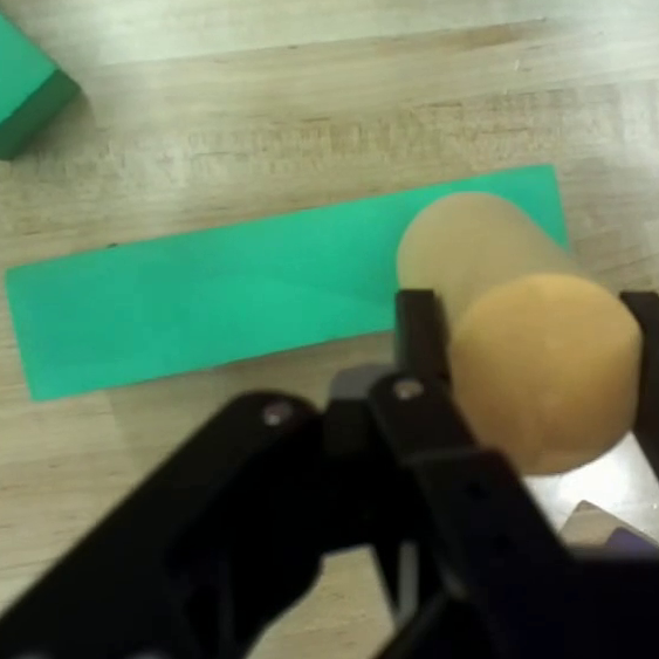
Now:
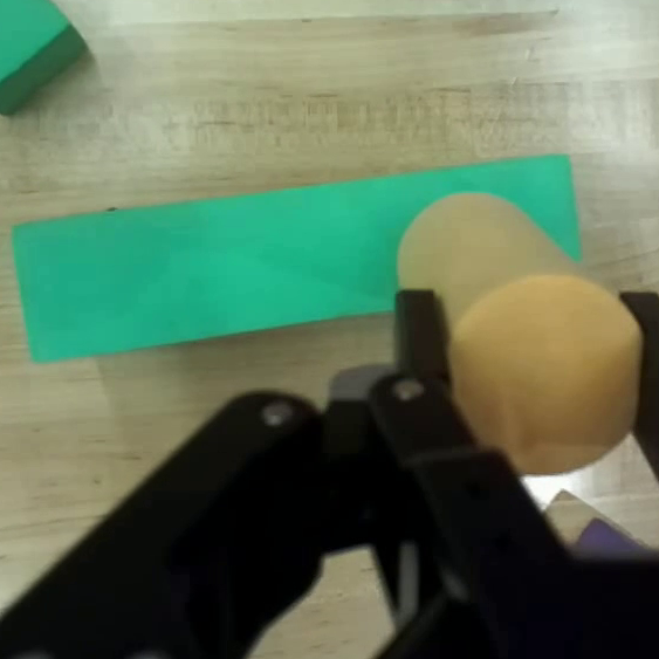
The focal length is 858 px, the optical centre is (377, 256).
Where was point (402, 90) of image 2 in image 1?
[393, 109]
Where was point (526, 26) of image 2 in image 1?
[514, 36]
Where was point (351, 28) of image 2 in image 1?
[339, 51]
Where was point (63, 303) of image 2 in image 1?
[58, 342]
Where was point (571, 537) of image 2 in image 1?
[594, 548]
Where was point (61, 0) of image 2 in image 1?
[51, 45]
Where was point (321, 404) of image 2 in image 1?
on the gripper
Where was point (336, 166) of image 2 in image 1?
[332, 189]
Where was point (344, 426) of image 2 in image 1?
on the gripper
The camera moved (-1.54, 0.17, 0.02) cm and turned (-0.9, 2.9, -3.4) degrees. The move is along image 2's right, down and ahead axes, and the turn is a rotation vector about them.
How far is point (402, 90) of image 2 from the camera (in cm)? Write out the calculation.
In image 1: (393, 109)
Lens distortion: small
With the camera's turn undone = (393, 109) rotated by (0.9, -2.9, 3.4) degrees = (359, 95)
Shift in x = 359 - 402 = -43 px
Pixels from centre = 359 - 377 = -18 px
Depth = (focal length * move right - pixels from centre * move ahead) / shift = (858 * (-1.54) - (-18) * 0.02) / (-43) = (-1321.32 - (-0.36)) / (-43) = -1320.96 / (-43) = 30.7 cm
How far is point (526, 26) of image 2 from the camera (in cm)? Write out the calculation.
In image 1: (514, 36)
Lens distortion: small
With the camera's turn undone = (514, 36) rotated by (0.9, -2.9, 3.4) degrees = (483, 30)
Shift in x = 483 - 526 = -43 px
Pixels from centre = 483 - 377 = 106 px
Depth = (focal length * move right - pixels from centre * move ahead) / shift = (858 * (-1.54) - 106 * 0.02) / (-43) = (-1321.32 - 2.12) / (-43) = -1323.44 / (-43) = 30.8 cm
